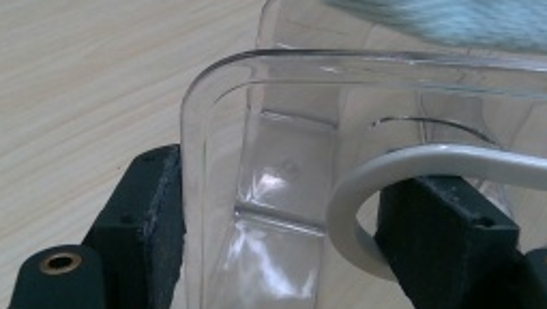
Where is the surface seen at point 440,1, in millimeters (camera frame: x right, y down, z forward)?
(44, -41, 127)

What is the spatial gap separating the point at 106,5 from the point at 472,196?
35.5 cm

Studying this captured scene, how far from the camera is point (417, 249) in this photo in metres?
0.085

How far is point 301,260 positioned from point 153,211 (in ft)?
0.479

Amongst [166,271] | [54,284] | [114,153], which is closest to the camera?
[54,284]

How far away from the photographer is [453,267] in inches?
2.93

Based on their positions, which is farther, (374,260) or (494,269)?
(374,260)

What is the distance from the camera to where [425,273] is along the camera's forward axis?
8.2cm

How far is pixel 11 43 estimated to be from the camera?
0.314 metres

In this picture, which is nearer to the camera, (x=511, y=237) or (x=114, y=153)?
(x=511, y=237)

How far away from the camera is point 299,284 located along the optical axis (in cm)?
20.4

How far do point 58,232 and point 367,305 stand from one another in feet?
0.474

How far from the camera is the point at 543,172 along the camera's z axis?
8.4 centimetres

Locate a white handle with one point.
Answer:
(472, 172)

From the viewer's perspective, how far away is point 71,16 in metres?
0.348

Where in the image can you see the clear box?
(260, 215)

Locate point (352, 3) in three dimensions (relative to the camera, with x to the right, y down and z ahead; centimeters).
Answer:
(2.2, -4.3, 13.3)

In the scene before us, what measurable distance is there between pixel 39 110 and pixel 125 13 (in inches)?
4.89

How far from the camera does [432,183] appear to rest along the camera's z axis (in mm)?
83
